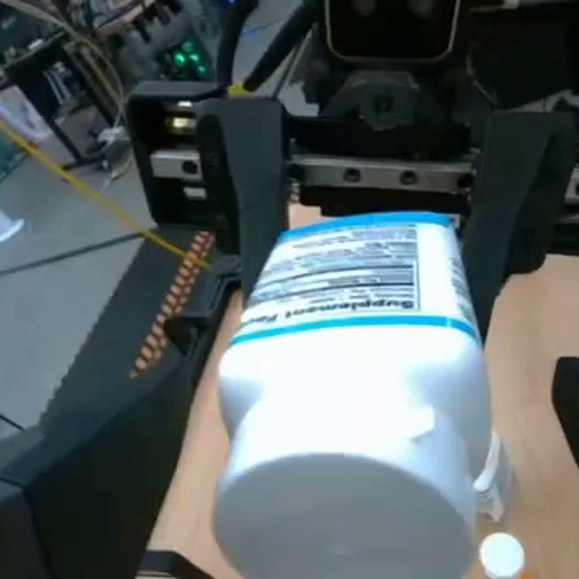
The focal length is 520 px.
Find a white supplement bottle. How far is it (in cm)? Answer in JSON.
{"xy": [356, 388], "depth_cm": 7.5}
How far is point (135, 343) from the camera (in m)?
2.322
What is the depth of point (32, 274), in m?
3.415
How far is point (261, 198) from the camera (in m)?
0.150
